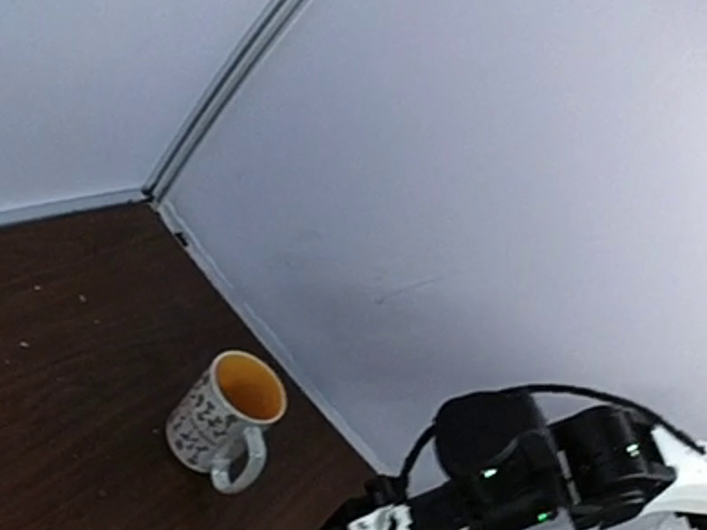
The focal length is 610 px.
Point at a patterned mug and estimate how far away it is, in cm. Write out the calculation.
Pixel: (235, 400)
Opposite edges: (191, 389), (265, 444)
Apparent size = √((265 - 191)² + (444 - 389)²) = 92 px
Actual size ≈ 9.2 cm
Distance = focal length × actual size / apparent size = 610 × 9.2 / 92 = 61.0 cm
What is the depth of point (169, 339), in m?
0.725
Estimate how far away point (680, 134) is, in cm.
65.0
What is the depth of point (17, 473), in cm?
46.5
